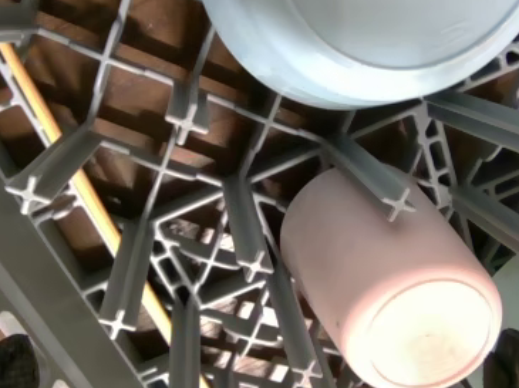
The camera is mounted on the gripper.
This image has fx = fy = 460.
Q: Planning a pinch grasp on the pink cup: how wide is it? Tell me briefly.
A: Around 6 cm, I'd say.
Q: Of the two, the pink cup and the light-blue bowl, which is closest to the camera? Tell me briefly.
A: The light-blue bowl, it seems.
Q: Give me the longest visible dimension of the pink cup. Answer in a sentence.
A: It measures roughly 10 cm.
